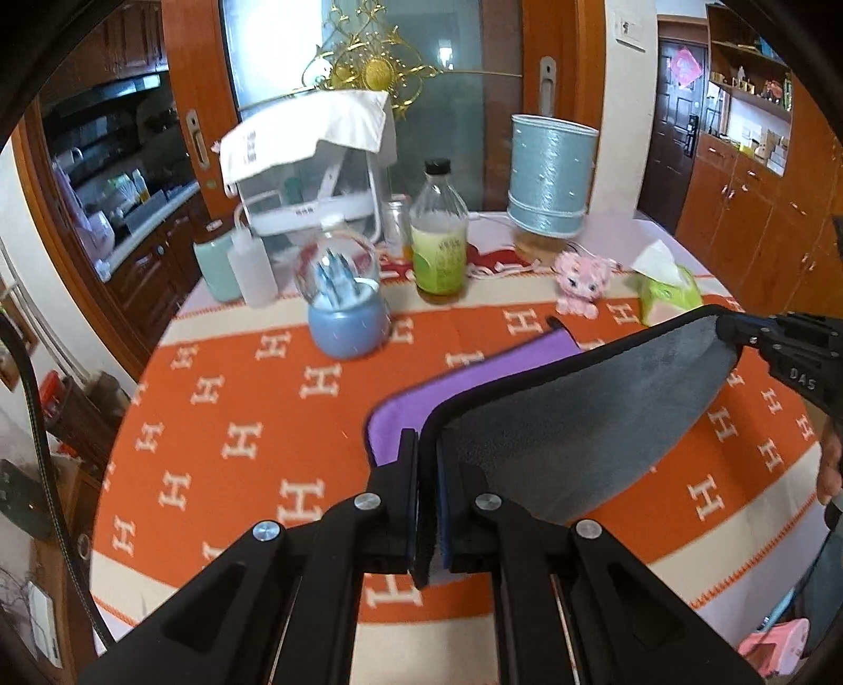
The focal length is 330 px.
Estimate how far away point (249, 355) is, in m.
0.416
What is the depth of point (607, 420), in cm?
15.7
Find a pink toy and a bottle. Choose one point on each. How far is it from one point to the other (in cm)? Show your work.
Pink toy: at (580, 276), depth ≈ 39.1 cm
Bottle: at (437, 215), depth ≈ 35.8 cm
Difference in the image plane ≈ 20.6 cm
Depth difference = 39.1 - 35.8 = 3.3 cm
Distance = √(difference in the image plane² + depth difference²) = √(20.6² + 3.3²) = 20.9 cm
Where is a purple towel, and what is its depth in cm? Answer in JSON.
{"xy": [408, 410], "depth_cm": 33.8}
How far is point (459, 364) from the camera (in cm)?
38.1
